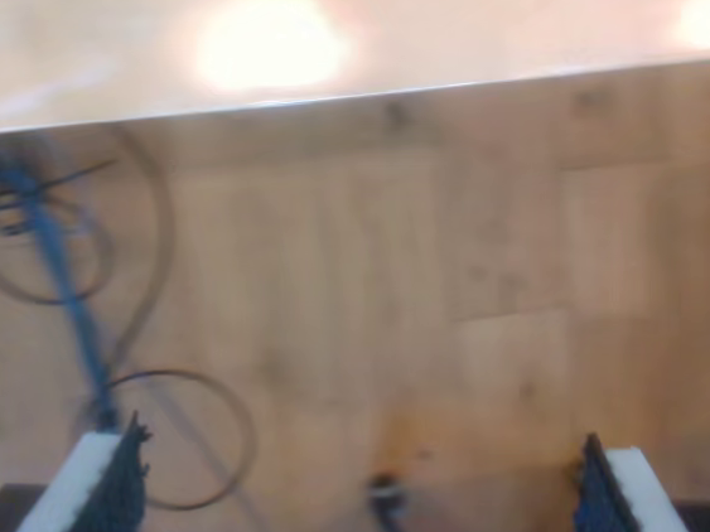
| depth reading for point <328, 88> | 13.6 inches |
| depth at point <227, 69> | 13.9 inches |
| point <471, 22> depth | 13.1 inches |
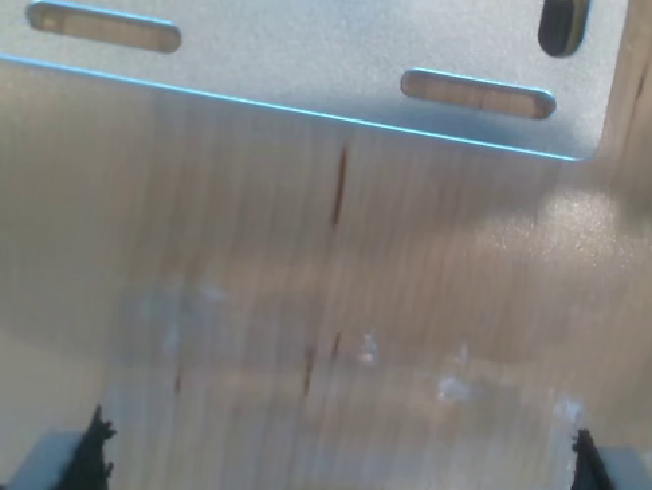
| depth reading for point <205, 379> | 6.8 inches |
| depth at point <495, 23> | 6.3 inches |
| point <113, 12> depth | 6.3 inches |
